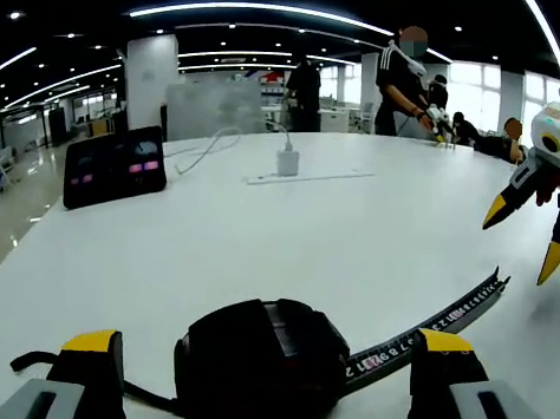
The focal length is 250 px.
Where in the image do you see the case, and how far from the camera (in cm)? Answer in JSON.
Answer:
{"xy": [262, 372], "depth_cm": 7.9}

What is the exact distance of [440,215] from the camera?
38.6cm

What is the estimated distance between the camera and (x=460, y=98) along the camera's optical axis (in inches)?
152.94

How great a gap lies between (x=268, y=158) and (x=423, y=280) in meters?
0.523

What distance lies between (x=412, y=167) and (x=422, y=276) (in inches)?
21.30

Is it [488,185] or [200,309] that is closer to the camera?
[200,309]

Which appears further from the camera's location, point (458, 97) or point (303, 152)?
point (458, 97)

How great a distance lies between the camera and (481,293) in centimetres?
19.2

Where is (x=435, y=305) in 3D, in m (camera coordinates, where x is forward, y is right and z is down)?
(0.205, 0.159, 0.095)

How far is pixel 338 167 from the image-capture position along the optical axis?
23.97 inches

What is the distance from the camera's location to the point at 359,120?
509.0 cm

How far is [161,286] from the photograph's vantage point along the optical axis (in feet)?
0.728

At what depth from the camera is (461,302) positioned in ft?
0.619

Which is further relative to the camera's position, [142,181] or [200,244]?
[142,181]

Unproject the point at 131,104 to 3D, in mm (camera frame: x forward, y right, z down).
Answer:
(3472, -2526, -1838)

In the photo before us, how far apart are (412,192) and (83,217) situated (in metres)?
0.646

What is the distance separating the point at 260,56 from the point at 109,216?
5.864m

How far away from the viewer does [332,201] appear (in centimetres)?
42.3
